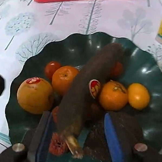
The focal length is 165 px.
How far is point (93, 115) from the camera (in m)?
0.207
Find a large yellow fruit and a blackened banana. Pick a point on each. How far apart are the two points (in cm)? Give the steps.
Large yellow fruit: at (35, 95), depth ≈ 20.6 cm
Blackened banana: at (91, 73), depth ≈ 20.0 cm
Gap across the image ≈ 7.7 cm
Depth gap = 20.6 − 20.0 = 0.6 cm
Total distance = √(gap across the image² + depth gap²) = √(7.7² + 0.6²) = 7.7 cm
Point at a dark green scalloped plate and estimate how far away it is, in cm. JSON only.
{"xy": [156, 81], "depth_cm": 22.1}
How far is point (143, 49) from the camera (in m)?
0.280
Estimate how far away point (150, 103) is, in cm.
21.2
